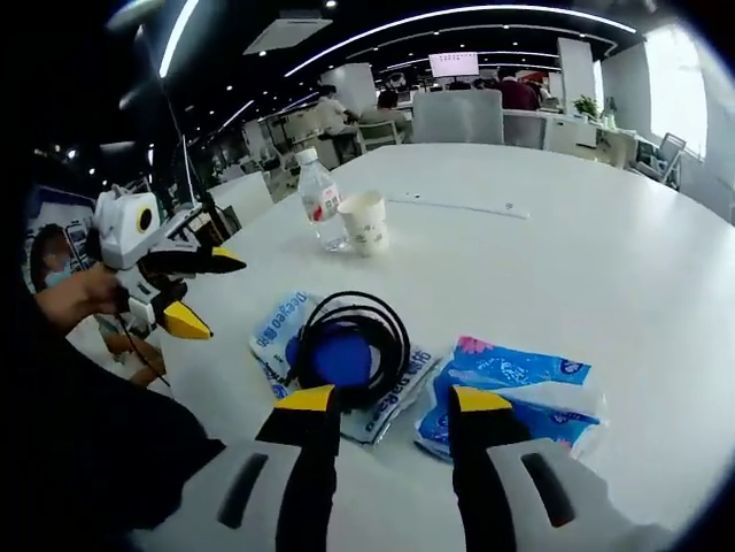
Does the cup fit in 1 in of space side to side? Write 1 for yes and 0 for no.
0

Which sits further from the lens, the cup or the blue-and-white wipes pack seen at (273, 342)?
cup

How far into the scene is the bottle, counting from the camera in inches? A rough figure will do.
14

